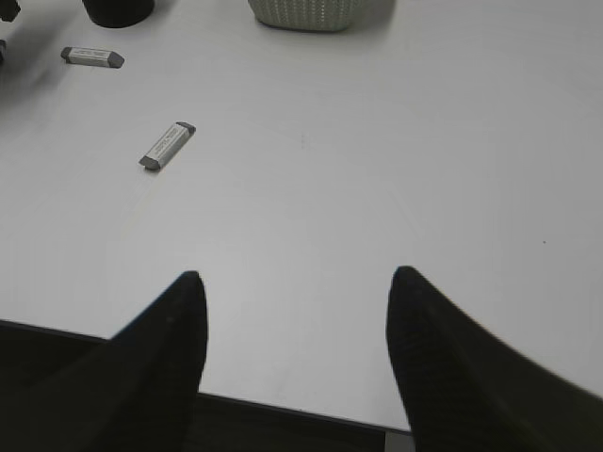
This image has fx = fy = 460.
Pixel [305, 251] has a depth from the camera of 374 millimeters.
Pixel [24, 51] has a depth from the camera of 516 millimeters.
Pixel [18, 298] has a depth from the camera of 358 millimeters.
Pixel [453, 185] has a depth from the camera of 406 millimeters.
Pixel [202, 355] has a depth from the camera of 116 millimeters.
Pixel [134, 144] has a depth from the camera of 439 millimeters.
